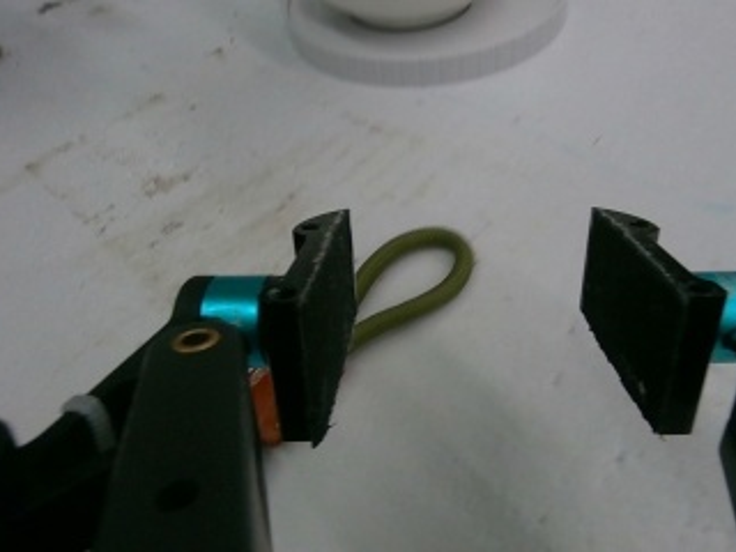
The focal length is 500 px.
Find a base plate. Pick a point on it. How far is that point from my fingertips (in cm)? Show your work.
Where the fingertips would meet: at (469, 304), depth ~ 11.2 cm
Base plate: at (426, 54), depth ~ 25.2 cm
Ahead = object depth - fingertip depth = 25.2 - 11.2 = 14.0 cm
Right of the fingertips ~ -1.0 cm
Down from the fingertips ~ -11.8 cm
Straight-line distance = sqrt(ahead**2 + right**2 + down**2) = sqrt(14.0**2 + (-1.0)**2 + (-11.8)**2) = 18.3 cm
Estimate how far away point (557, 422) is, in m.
0.15
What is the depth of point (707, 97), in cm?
23.4
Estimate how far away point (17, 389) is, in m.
0.17
